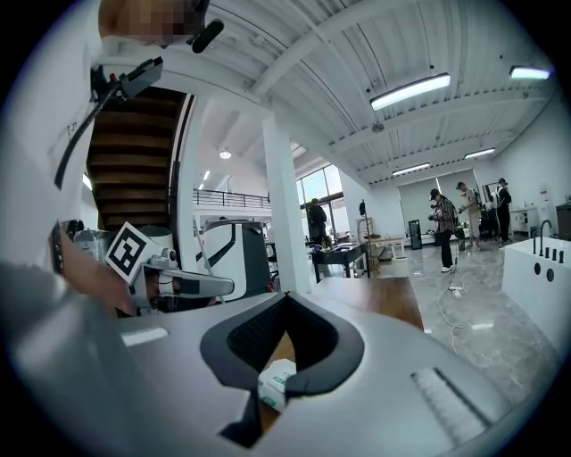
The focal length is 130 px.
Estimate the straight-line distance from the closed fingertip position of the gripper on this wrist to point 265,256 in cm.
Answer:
146.4

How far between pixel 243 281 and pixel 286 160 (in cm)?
137.1

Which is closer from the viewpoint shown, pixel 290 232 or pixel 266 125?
pixel 290 232

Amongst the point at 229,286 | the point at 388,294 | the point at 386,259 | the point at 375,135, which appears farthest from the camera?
the point at 386,259

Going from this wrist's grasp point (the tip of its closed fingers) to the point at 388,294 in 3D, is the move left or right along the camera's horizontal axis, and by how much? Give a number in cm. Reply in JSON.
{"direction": "right", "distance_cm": 52.4}

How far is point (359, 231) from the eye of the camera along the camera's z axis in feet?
17.91

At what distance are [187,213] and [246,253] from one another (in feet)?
2.35

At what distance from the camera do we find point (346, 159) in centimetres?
322.4

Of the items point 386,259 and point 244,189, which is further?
point 244,189

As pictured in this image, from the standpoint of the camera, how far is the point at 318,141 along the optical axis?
227.6 centimetres

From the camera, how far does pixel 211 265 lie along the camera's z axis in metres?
1.20

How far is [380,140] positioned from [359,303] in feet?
11.01

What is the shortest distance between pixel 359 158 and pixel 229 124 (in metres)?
4.25

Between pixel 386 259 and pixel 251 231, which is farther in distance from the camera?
pixel 386 259

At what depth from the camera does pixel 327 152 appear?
99.47 inches

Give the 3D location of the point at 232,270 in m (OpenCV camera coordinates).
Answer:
(-0.546, 0.439, 1.269)

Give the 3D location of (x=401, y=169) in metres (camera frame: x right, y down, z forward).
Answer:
(3.389, -1.727, 3.122)

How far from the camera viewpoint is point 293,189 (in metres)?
1.38

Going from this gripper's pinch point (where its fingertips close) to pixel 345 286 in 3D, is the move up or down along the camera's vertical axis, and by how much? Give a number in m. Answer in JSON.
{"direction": "down", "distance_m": 0.329}

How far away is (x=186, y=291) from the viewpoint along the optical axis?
0.464ft

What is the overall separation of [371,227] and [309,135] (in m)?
4.44

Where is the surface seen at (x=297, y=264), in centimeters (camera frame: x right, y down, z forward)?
(10.2, 35.6, 125.5)

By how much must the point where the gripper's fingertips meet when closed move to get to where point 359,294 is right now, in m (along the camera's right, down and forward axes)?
(0.397, 0.313, 0.529)

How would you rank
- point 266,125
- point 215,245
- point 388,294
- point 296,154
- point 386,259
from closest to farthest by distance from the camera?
point 388,294 < point 215,245 < point 266,125 < point 386,259 < point 296,154

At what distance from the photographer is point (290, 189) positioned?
1.35 metres

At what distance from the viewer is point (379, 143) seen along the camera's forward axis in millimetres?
2425

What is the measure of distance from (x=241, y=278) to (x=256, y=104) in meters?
1.97
